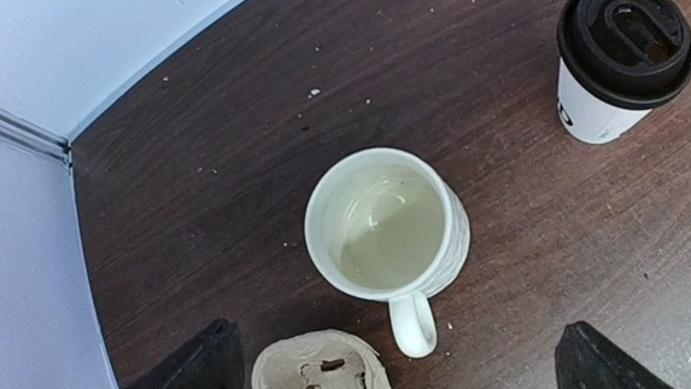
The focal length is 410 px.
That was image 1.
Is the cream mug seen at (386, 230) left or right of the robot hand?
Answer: left
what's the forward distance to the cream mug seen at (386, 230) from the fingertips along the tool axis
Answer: 188 mm
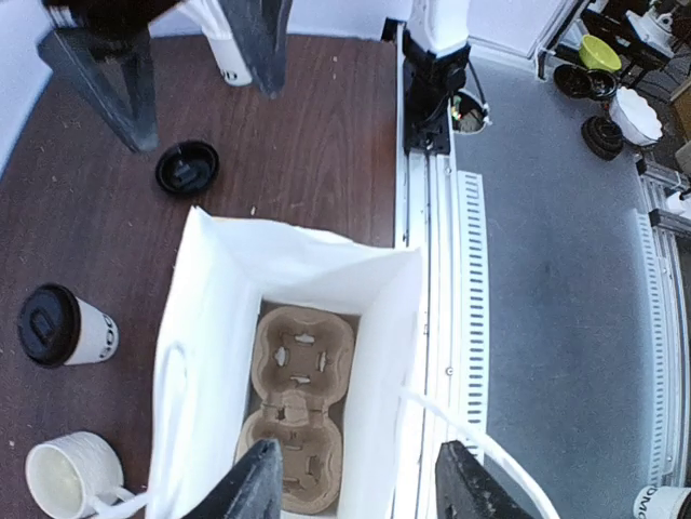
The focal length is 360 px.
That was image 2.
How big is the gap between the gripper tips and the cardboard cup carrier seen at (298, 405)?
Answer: 281 mm
